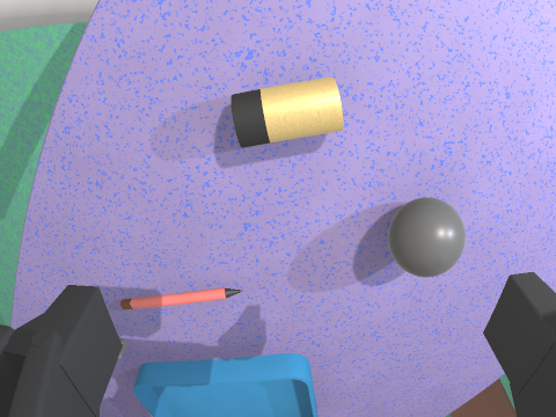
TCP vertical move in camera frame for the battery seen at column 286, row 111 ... up
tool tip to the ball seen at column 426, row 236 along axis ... 12 centimeters
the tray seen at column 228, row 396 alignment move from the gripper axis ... 6 centimeters left / 30 centimeters down
